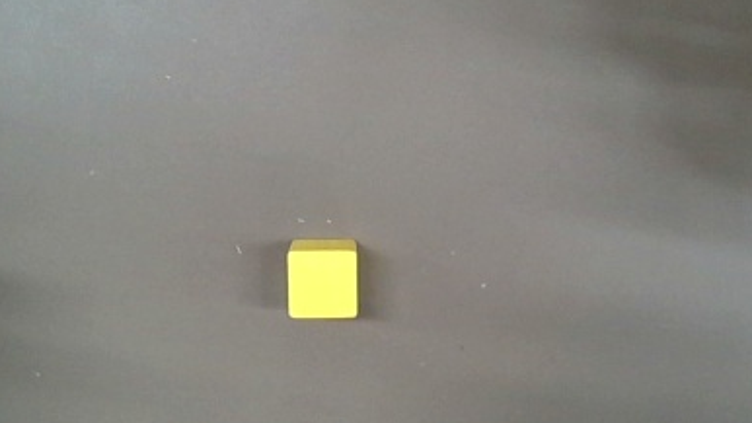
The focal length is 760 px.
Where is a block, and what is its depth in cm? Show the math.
Position in the image: (322, 281)
Edges: (287, 279), (359, 279)
Size in the image = 359 - 287 = 72 px
Actual size: about 5.2 cm
Distance from the camera = focal length * actual size / size in the image = 760 * 5.2 / 72 = 54.9 cm
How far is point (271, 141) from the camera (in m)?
0.58
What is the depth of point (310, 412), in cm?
60.3
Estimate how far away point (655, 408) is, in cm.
59.8
